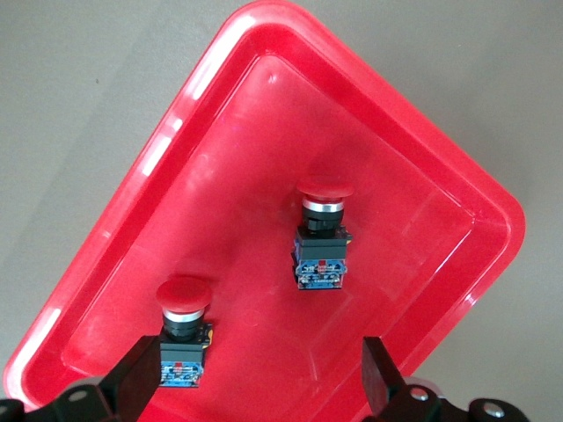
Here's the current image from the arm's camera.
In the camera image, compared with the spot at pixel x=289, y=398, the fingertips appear higher.
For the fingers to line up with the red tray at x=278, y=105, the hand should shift 0.6 centimeters to the right.
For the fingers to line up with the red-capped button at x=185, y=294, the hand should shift 5.8 centimeters to the left.
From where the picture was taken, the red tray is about 23.2 centimeters away.
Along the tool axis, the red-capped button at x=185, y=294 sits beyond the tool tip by 7.2 centimeters.
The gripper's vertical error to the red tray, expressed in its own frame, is 13.0 centimeters up.
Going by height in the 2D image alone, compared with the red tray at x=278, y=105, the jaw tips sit lower.
